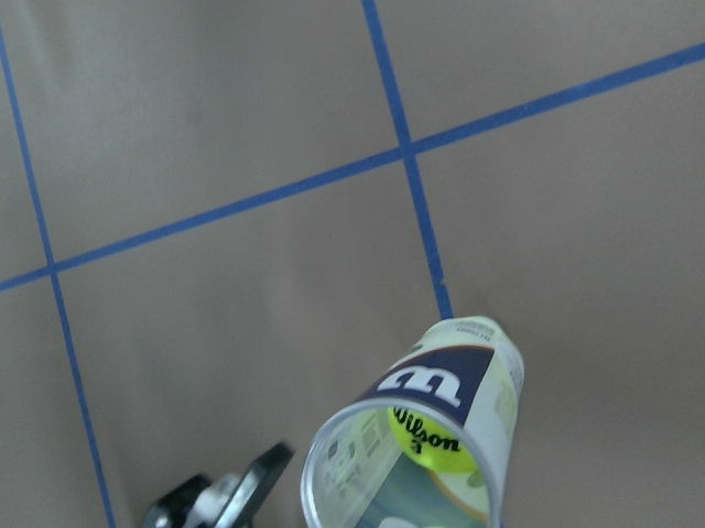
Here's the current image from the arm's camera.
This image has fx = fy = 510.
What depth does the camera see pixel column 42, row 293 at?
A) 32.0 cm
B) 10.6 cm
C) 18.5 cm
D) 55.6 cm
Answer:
D
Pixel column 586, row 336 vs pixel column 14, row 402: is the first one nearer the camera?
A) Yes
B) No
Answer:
A
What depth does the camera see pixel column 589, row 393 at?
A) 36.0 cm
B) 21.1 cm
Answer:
A
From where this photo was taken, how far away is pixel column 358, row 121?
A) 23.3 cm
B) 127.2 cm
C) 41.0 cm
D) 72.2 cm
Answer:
C
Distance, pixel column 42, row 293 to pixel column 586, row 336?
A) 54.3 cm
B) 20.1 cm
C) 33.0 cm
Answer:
A
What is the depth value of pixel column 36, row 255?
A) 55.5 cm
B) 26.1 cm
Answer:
A
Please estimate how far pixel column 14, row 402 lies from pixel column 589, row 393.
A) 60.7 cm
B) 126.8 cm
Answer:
A
